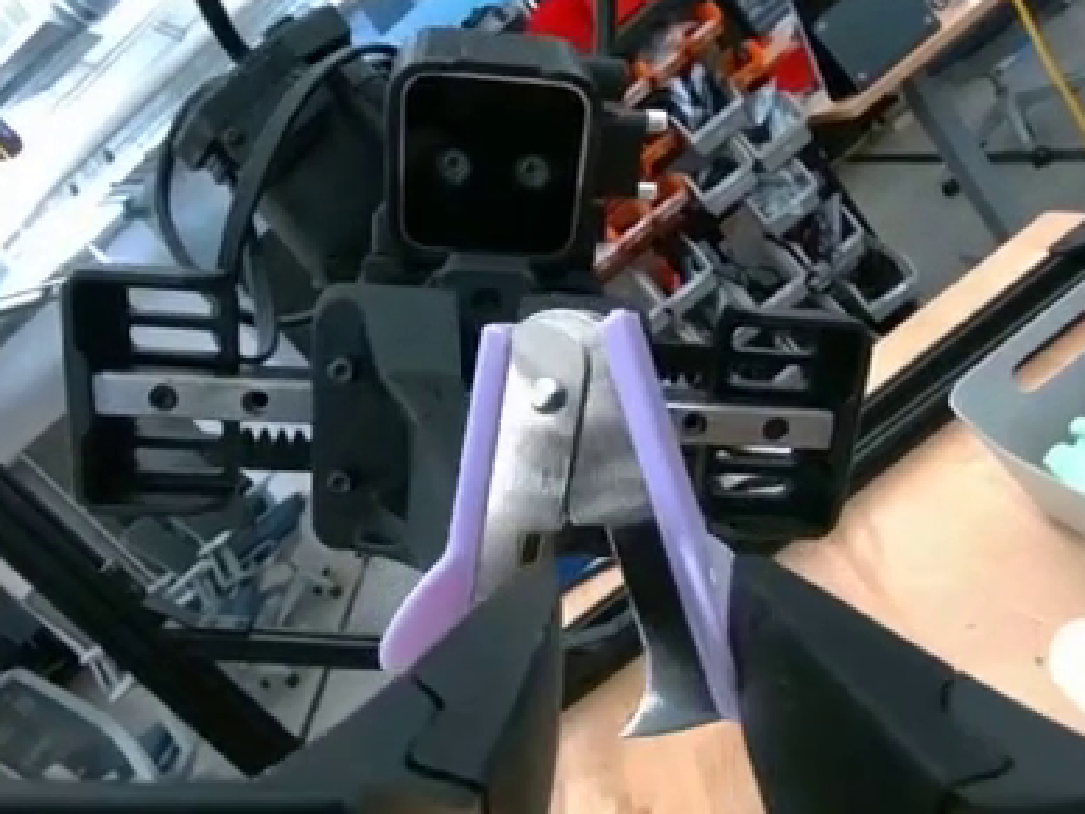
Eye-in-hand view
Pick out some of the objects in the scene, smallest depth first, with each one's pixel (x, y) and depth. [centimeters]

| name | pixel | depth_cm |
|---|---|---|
| gray plastic bin | [781, 146] | 207.4 |
| gray plastic bin | [728, 121] | 207.7 |
| gray plastic bin | [736, 183] | 210.8 |
| red plastic bin | [795, 71] | 213.3 |
| gray plastic bin | [781, 200] | 214.8 |

